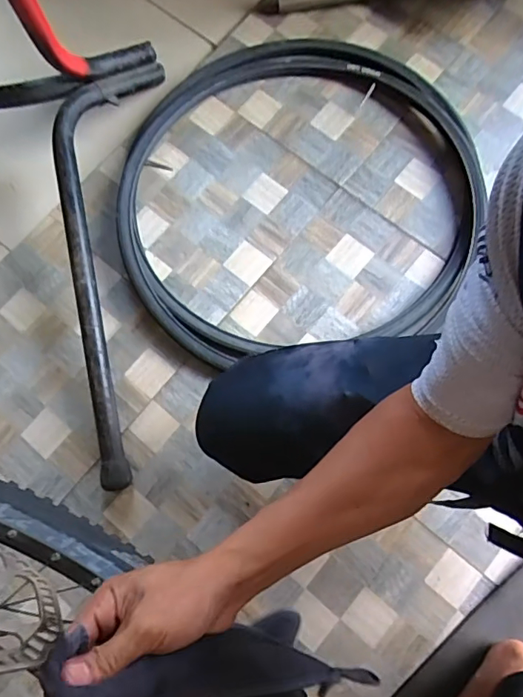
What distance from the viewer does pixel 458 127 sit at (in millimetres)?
969

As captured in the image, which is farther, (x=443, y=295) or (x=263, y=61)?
(x=263, y=61)

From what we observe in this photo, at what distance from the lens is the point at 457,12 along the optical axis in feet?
3.30

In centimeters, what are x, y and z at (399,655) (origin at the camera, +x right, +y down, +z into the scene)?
(21.1, 46.8, 75.8)

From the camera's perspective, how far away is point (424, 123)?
97.5 centimetres

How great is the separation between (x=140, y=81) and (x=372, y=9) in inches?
19.24

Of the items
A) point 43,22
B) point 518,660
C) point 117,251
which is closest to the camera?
point 518,660

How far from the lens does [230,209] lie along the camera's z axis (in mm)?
964

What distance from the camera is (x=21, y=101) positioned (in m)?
0.93

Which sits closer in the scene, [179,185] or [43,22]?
[43,22]

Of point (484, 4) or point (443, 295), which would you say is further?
point (484, 4)

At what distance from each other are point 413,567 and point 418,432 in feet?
1.59

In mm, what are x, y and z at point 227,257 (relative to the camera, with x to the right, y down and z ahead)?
(-64, -169, 941)

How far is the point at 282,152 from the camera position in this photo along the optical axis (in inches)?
38.73

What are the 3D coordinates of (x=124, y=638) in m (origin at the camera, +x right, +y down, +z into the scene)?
(-0.092, 0.195, 0.334)

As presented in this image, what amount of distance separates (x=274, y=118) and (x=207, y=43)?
247 mm

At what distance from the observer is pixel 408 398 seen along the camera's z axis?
436mm

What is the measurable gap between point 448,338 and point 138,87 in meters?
0.91

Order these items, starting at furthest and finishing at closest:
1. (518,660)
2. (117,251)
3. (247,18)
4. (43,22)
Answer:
(247,18), (117,251), (43,22), (518,660)

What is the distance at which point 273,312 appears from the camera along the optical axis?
90.8 cm

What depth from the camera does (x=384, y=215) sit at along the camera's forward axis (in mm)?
934

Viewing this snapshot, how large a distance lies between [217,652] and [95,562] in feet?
0.78

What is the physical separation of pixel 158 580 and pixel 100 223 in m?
0.76
